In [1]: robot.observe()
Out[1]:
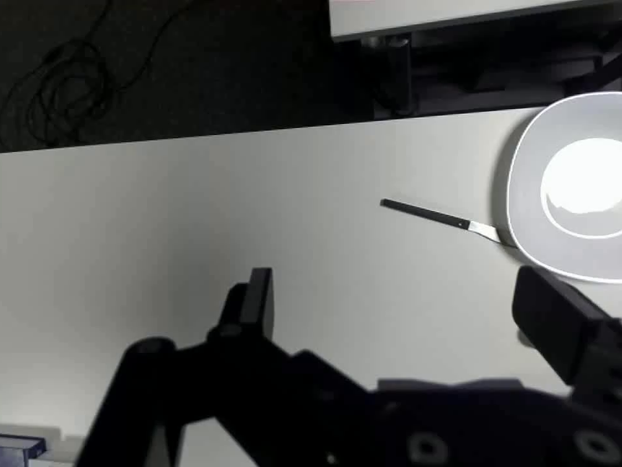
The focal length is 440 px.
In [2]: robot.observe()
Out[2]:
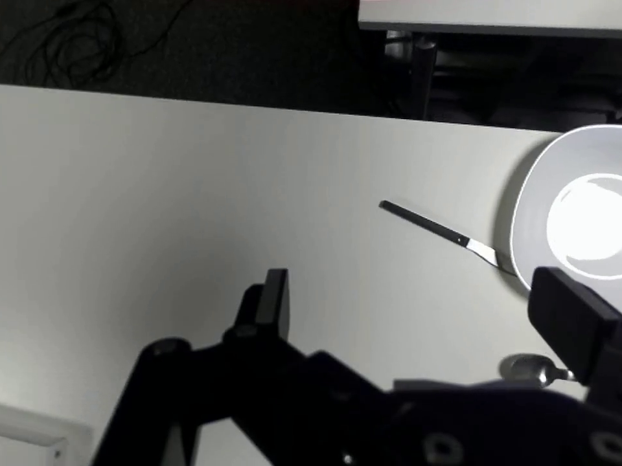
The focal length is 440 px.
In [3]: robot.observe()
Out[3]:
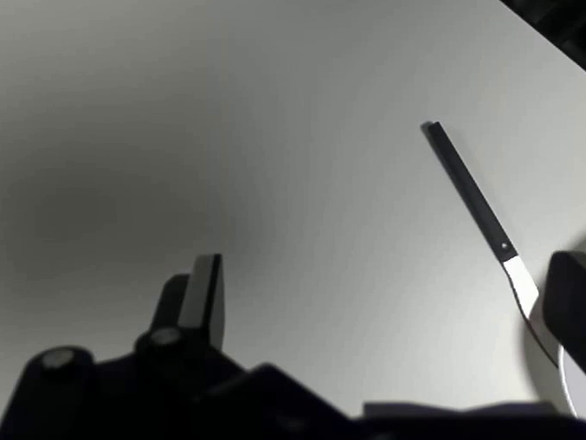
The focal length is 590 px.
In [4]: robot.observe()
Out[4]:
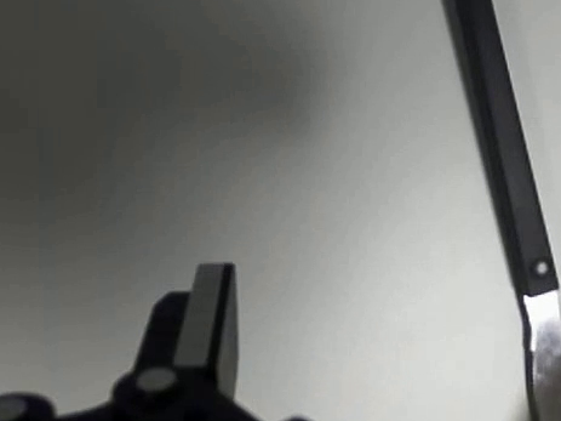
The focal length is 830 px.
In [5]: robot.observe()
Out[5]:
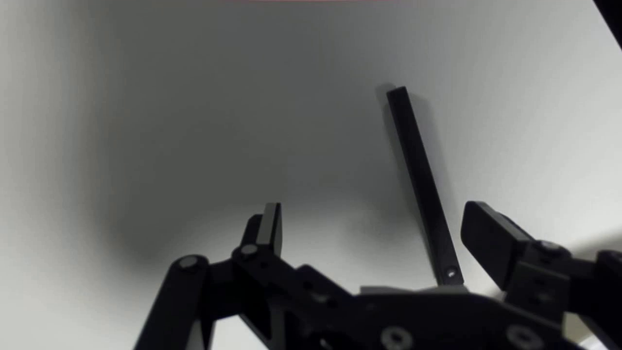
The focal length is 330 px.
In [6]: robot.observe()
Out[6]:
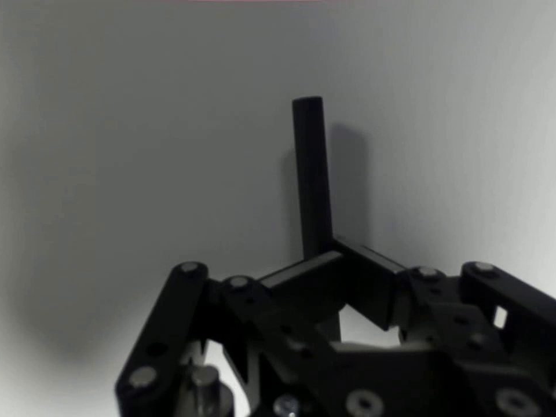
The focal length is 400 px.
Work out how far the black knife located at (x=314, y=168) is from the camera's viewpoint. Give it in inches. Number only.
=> 5.9
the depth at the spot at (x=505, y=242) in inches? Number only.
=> 6.9
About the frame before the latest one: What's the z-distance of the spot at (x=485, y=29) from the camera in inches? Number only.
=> 6.8
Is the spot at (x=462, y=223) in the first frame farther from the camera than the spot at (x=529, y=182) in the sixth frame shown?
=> yes
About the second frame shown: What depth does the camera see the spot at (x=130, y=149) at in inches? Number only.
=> 24.9
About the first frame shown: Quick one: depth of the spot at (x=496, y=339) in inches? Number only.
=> 22.7
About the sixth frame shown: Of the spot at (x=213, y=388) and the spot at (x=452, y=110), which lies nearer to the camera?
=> spot at (x=213, y=388)
